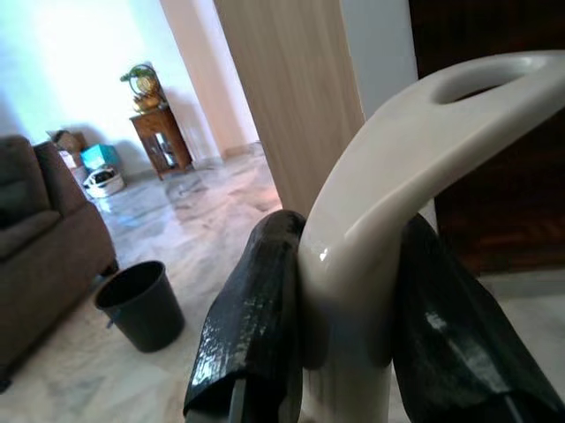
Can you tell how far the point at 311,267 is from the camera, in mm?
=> 64 mm
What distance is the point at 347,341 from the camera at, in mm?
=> 68 mm
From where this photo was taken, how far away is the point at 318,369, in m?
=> 0.074 m
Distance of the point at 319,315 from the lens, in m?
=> 0.065 m
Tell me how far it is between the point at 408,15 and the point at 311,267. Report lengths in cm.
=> 87.6 cm
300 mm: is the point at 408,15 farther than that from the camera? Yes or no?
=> yes
